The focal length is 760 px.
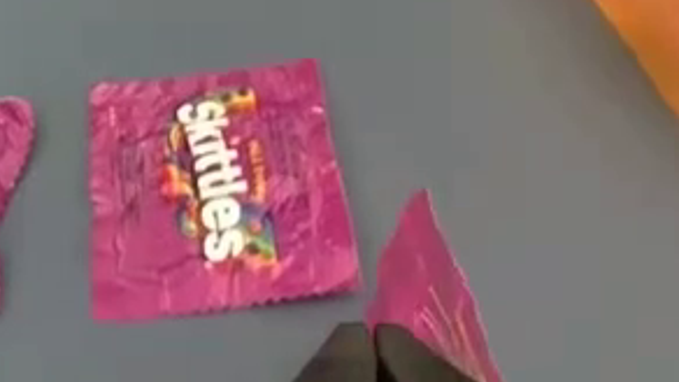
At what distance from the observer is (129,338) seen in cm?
19.4

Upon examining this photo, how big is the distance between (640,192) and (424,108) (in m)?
0.07

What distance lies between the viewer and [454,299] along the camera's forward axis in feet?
0.67

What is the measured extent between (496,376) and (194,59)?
13.5cm

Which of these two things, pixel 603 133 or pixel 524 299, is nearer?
pixel 524 299

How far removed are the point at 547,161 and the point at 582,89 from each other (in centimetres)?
3.2

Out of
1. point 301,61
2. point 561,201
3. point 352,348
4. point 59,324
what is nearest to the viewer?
point 352,348

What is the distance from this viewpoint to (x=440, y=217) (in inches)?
8.61

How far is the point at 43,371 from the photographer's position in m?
0.19

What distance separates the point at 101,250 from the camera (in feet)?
0.68

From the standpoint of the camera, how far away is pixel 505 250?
0.21m

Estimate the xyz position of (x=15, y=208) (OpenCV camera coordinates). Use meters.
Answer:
(-0.093, 0.005, 0.213)

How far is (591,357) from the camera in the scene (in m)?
0.20

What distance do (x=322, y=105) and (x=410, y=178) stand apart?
0.04 metres

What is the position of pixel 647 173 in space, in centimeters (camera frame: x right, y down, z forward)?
(9.2, -0.5, 23.1)

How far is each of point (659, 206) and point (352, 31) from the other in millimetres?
110

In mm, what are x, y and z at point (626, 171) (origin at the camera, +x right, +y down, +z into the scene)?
(86, -6, 231)

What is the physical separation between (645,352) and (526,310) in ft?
0.10

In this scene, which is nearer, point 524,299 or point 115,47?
point 524,299

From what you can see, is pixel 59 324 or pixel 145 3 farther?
pixel 145 3

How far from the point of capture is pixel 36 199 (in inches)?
8.46

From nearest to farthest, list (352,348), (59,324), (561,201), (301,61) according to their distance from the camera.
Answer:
(352,348) → (59,324) → (561,201) → (301,61)

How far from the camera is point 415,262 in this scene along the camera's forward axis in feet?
0.69
